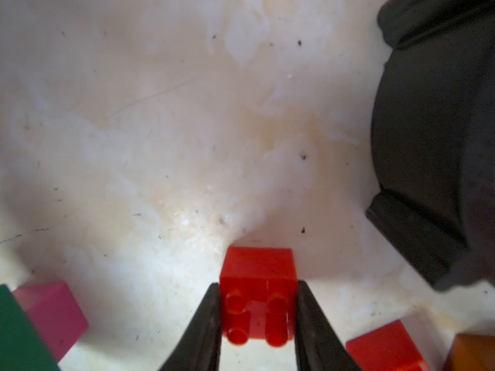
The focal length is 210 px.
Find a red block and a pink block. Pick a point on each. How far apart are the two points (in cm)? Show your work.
Red block: at (257, 265), depth ≈ 8.7 cm
Pink block: at (52, 313), depth ≈ 10.7 cm
Difference across the image ≈ 11.0 cm
Depth difference = 10.7 - 8.7 = 2.0 cm
Distance = √(difference across the image² + depth difference²) = √(11.0² + 2.0²) = 11.2 cm
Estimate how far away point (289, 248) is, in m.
0.10
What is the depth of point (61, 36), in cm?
8.0
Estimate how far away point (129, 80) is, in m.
0.08
